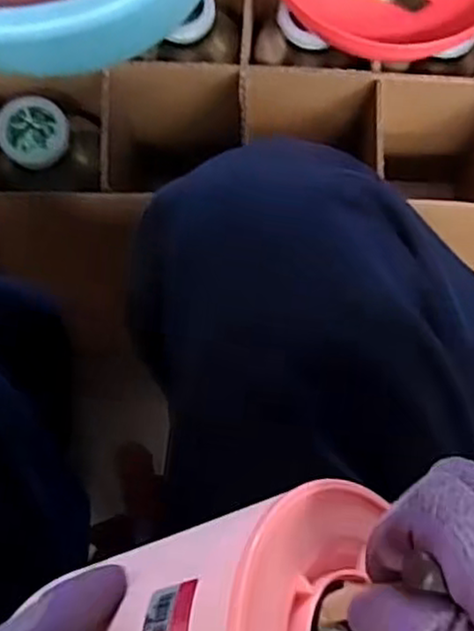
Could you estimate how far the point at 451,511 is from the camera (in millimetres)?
191

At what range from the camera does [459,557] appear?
184 millimetres

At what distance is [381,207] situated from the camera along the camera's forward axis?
0.347 metres

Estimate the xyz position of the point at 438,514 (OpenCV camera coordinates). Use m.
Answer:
(0.058, 0.057, 0.191)

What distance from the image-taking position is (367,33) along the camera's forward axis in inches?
24.71

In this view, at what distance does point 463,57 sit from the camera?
651 millimetres

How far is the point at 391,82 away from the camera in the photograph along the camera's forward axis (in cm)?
61.8

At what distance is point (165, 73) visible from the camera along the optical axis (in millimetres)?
629

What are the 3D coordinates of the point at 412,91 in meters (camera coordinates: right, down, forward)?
(0.150, -0.184, 0.620)

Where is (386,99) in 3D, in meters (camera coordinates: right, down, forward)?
(0.128, -0.176, 0.619)

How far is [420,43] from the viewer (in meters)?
0.627

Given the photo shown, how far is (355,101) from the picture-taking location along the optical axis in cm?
64.1
